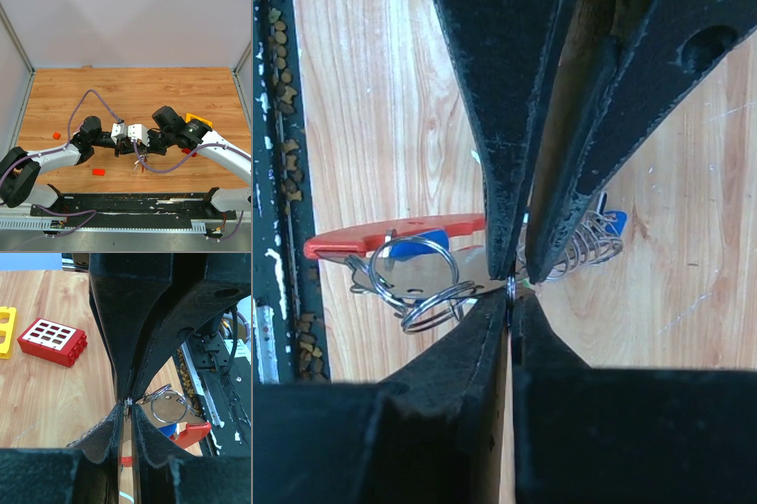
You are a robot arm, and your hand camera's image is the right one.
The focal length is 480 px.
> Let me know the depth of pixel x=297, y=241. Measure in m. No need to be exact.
About 0.31 meters.
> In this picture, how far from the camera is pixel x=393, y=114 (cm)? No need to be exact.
Pixel x=393, y=114 sits about 29 centimeters away.
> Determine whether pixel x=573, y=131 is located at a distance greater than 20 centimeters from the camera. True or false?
false
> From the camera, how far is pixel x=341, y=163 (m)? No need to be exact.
It's roughly 0.29 meters from the lens.
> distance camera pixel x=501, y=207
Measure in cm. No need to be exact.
Depth: 10 centimeters.
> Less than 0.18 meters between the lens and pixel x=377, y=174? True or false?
false
